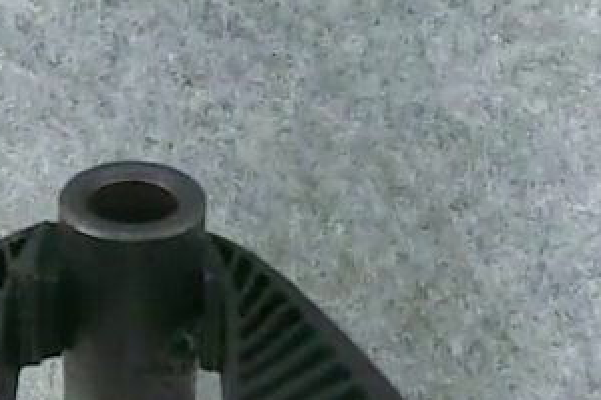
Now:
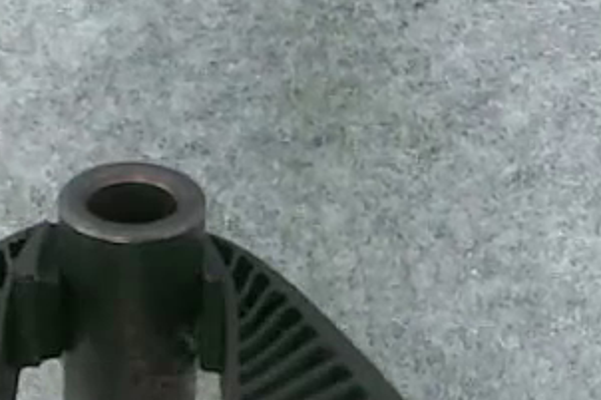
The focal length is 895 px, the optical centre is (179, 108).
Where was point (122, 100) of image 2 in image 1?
out of view
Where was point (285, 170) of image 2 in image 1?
out of view
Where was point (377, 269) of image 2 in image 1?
[390, 54]
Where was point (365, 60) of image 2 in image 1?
out of view
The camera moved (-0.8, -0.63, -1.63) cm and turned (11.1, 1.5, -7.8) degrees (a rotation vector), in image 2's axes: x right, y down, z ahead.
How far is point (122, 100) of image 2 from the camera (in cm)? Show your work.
Same point in image 1: out of view, so can't triangulate
Depth: about 28.6 cm
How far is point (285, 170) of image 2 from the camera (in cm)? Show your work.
Same point in image 1: out of view, so can't triangulate
Depth: about 27.6 cm
